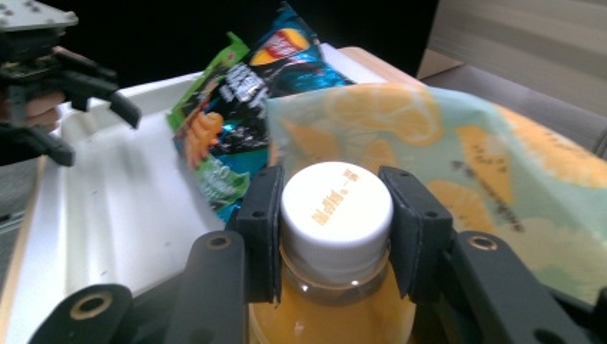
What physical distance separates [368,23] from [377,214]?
134.6 cm

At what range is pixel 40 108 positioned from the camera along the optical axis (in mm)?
301

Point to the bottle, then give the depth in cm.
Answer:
(337, 287), 8.5 cm

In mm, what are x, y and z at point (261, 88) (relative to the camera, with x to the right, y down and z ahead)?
(-34, -67, 251)

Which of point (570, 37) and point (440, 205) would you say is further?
point (570, 37)

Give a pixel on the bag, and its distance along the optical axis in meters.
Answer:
[503,164], 0.106 meters

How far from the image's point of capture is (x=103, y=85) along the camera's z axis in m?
0.326

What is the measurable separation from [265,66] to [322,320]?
0.213 metres

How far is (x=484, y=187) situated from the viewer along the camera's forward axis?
0.111 meters

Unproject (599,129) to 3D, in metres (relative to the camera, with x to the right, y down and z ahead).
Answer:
(1.114, -0.156, 1.164)

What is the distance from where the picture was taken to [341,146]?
143mm

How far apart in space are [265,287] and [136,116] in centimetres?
32.5

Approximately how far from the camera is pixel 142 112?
1.498 feet

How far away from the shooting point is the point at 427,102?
121mm

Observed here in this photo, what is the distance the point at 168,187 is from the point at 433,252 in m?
0.326

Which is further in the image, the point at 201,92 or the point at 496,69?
the point at 496,69

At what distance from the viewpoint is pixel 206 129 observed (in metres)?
0.276

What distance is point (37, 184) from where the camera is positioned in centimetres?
37.0

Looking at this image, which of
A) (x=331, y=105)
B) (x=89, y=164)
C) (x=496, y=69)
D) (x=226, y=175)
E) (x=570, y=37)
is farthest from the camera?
(x=496, y=69)
